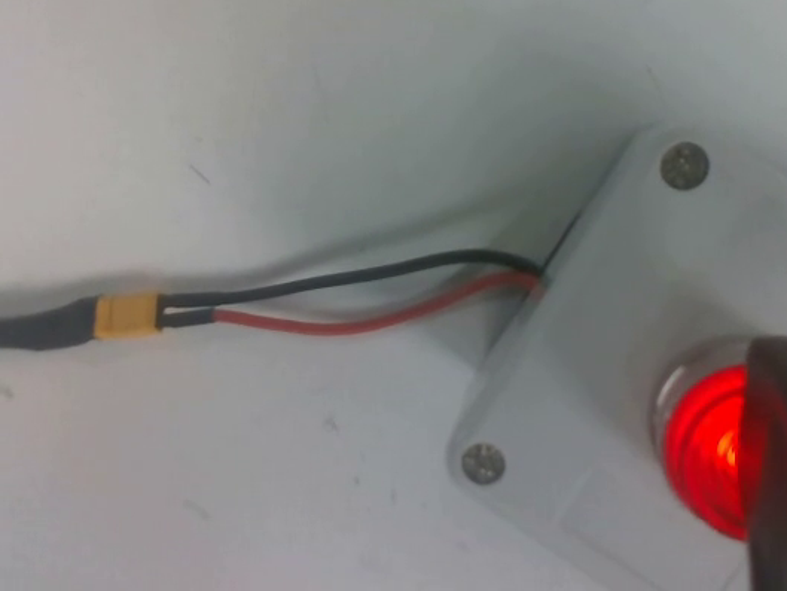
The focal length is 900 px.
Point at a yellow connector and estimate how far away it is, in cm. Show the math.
Pixel: (124, 316)
Endpoints: (96, 317), (157, 315)
Apparent span = √((157 − 96)² + (317 − 315)²) = 61 px
Physical span ≈ 1.5 cm
Depth = focal length × physical span ÷ apparent span = 900 × 1.5 ÷ 61 = 22.1 cm
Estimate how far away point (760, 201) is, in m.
0.137
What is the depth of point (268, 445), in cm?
21.7
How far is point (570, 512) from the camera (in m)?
0.147
